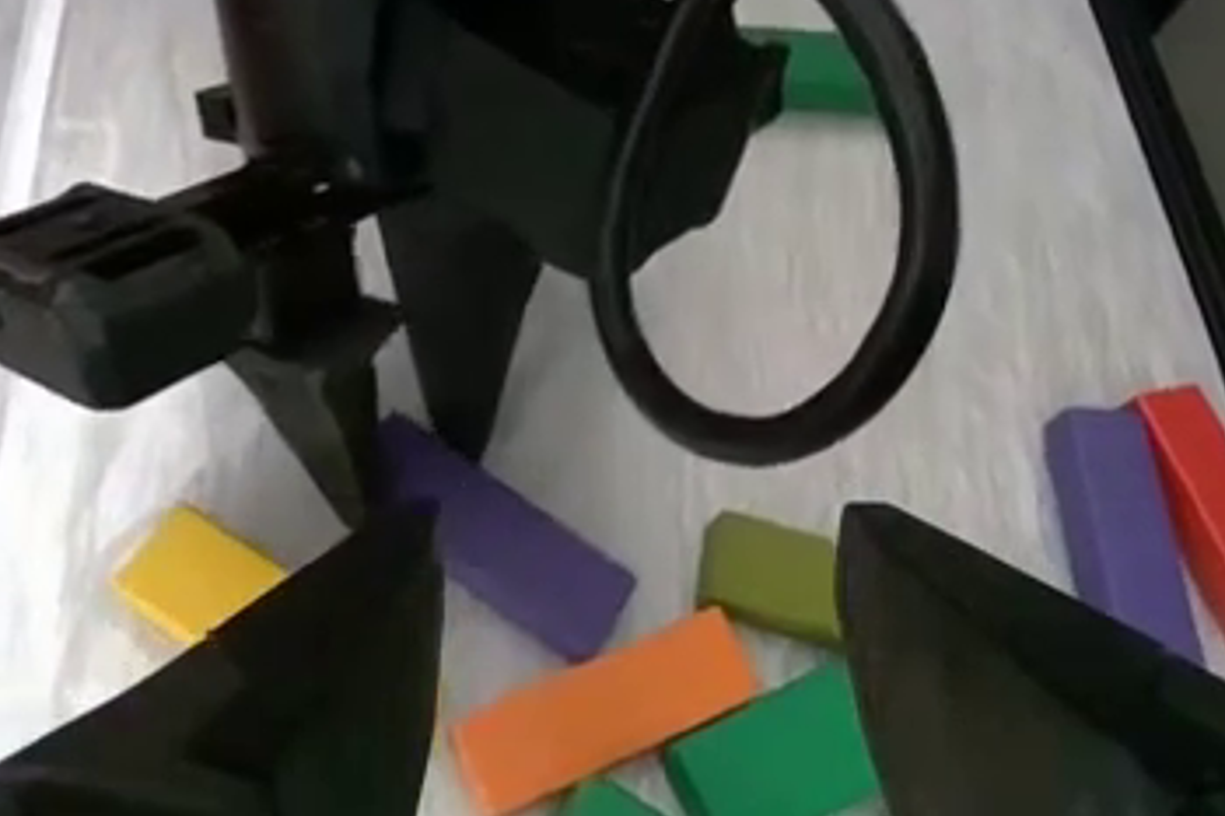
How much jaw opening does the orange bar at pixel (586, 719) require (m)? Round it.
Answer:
Probably around 0.02 m.
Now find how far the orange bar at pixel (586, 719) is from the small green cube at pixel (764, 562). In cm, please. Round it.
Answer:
I get 6 cm.
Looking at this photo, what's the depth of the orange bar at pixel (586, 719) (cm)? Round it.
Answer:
Close to 26 cm.
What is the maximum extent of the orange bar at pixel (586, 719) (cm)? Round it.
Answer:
It's 7 cm long.
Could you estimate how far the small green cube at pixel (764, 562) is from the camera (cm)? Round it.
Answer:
Its depth is about 29 cm.
